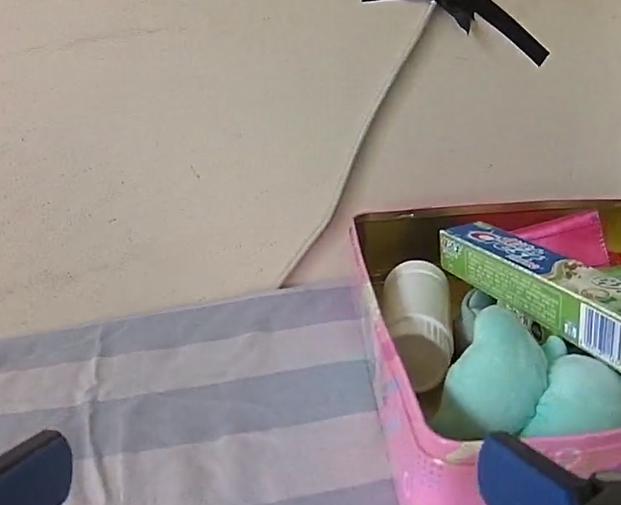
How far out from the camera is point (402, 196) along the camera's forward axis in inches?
21.98

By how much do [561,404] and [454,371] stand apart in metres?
0.060

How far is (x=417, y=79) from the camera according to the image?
519 millimetres

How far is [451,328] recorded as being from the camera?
0.408m

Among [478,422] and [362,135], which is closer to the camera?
[478,422]

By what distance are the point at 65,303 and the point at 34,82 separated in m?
0.188

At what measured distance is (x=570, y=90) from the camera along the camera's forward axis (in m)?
0.570

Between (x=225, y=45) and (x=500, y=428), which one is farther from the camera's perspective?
(x=225, y=45)

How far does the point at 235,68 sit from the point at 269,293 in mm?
195

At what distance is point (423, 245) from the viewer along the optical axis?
1.756 feet

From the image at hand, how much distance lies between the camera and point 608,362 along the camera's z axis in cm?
30.3

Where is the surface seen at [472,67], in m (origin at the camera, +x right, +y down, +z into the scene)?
(0.145, -0.166, 0.530)

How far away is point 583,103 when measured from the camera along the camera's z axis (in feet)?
1.905

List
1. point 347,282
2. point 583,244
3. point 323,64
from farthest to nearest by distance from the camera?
1. point 347,282
2. point 323,64
3. point 583,244

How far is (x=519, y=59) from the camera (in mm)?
540

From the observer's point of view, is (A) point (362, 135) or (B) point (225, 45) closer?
(B) point (225, 45)

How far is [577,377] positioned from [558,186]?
0.360m

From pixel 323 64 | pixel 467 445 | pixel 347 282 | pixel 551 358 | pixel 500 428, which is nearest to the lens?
pixel 467 445

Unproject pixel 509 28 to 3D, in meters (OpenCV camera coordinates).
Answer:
(0.182, -0.204, 0.524)

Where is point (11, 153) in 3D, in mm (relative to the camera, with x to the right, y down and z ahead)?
(-229, -79, 439)

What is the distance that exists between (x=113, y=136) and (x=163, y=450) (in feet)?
0.800

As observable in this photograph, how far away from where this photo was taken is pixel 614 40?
1.851 feet

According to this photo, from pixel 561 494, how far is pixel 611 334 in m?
0.230
